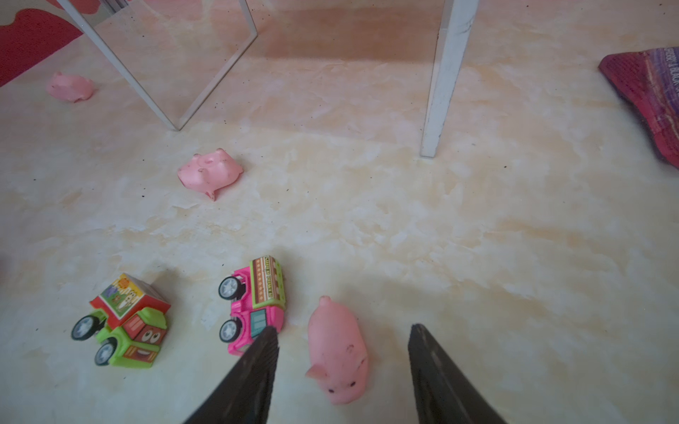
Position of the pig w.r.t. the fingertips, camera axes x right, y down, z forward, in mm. [-1, 27, 35]
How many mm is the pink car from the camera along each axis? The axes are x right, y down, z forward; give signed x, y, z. [-53, 58, 140]
